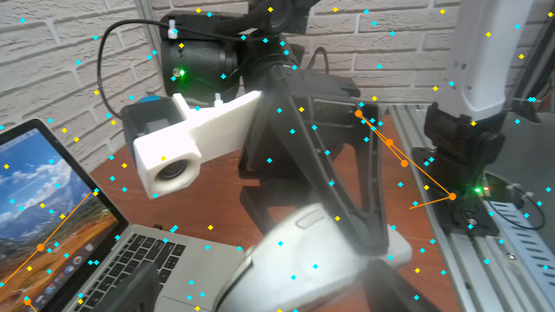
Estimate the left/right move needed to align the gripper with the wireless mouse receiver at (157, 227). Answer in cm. 18.0 to the left
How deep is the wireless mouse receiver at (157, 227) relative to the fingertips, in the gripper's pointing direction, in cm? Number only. 22.8
